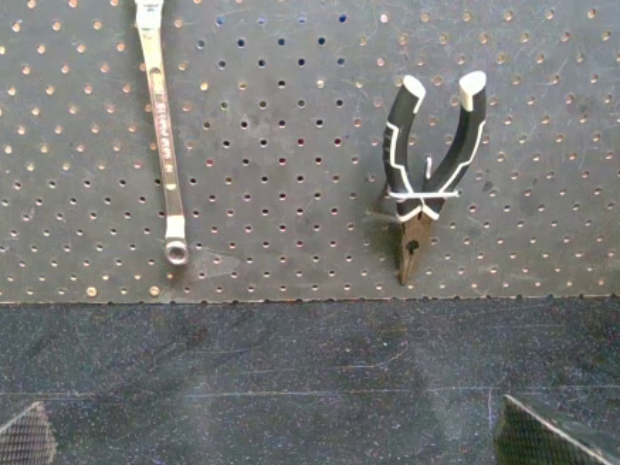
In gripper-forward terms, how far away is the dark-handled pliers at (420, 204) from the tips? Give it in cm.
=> 22.5 cm
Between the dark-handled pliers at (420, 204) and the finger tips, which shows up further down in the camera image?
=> the finger tips
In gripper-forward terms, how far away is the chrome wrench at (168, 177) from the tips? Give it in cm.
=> 24.1 cm
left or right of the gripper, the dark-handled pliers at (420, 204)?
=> right
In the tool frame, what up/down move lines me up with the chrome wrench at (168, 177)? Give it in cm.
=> down: 2.2 cm
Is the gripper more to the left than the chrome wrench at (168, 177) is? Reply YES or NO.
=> NO
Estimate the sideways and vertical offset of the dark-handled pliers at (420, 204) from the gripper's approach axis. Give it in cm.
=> right: 9.2 cm / down: 3.2 cm
